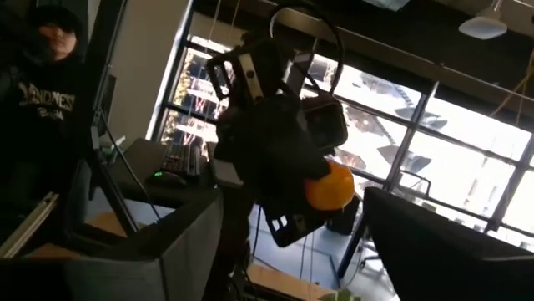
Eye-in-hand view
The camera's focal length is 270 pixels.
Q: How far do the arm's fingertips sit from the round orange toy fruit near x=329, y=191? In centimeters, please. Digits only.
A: 5.7
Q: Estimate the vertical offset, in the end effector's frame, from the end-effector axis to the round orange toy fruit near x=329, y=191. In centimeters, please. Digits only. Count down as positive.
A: 2.3
